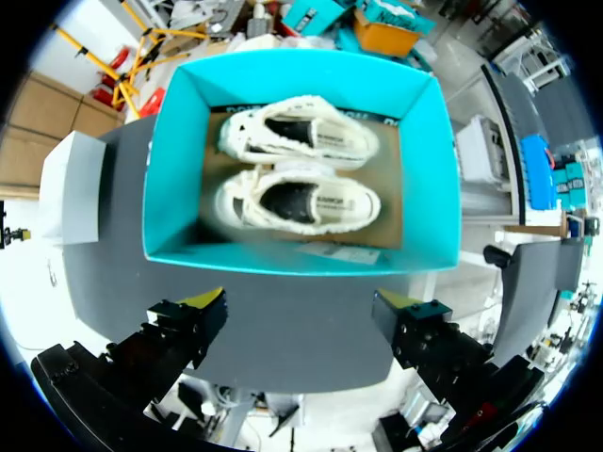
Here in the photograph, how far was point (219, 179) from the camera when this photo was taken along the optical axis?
34.1 cm

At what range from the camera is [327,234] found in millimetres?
346

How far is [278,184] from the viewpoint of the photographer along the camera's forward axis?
0.290m

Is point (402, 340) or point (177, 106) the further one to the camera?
point (177, 106)

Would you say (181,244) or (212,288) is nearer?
(181,244)

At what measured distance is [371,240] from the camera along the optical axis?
346mm

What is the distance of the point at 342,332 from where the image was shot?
0.351 meters

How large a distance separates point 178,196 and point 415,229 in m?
0.392

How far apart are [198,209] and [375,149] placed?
1.089ft

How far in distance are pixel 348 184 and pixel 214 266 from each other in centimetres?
21.8

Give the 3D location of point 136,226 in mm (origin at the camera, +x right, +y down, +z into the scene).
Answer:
(-382, 7, 346)

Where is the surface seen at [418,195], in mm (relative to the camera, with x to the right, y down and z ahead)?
(196, -47, 290)

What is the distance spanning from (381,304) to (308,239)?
25.1cm

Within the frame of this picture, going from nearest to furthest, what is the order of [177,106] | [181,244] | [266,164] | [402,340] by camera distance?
[402,340], [177,106], [181,244], [266,164]

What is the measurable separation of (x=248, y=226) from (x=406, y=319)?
0.895 ft

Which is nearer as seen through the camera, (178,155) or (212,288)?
(178,155)

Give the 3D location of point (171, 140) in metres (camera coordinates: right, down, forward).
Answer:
(-0.191, -0.122, 0.231)

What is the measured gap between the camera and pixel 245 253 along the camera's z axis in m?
0.257

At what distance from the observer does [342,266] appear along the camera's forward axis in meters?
0.209

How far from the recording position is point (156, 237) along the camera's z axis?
217mm

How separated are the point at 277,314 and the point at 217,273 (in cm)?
13.7

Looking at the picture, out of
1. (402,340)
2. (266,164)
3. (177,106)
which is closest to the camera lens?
(402,340)

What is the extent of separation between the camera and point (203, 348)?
0.076 meters
